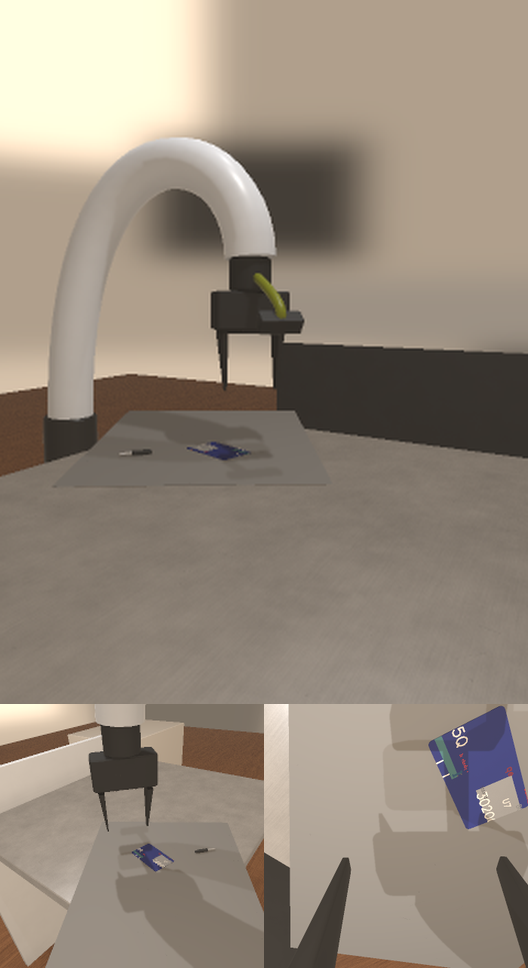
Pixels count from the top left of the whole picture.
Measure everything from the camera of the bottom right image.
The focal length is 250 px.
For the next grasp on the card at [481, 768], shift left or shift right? Right
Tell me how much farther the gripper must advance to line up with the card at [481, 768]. 8.7 centimeters
